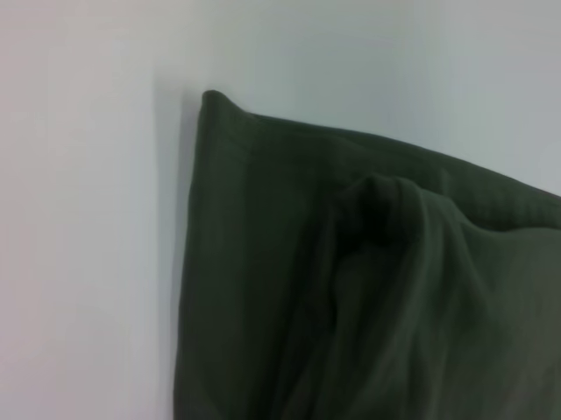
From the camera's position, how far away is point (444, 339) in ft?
0.71

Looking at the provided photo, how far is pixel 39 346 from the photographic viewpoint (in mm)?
159

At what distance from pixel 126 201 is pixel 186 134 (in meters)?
0.04

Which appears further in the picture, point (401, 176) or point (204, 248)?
point (401, 176)

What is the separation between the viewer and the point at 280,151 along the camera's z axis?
8.64 inches

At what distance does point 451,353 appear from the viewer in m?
0.22

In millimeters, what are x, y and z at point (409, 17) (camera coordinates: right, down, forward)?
(70, -102, 280)

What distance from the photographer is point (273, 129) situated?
0.22 metres

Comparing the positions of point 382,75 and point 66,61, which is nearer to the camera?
point 66,61

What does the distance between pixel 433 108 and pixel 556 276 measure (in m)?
0.11

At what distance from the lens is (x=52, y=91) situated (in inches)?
6.79

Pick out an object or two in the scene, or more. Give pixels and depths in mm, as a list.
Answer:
- shirt (367,289): 193 mm

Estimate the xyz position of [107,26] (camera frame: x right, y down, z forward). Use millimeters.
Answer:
(-58, -65, 187)

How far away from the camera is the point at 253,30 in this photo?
0.22 meters

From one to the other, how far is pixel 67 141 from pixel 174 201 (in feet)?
0.13

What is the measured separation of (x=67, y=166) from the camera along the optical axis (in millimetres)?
171

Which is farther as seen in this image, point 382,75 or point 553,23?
point 553,23

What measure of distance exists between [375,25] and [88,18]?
0.14 meters
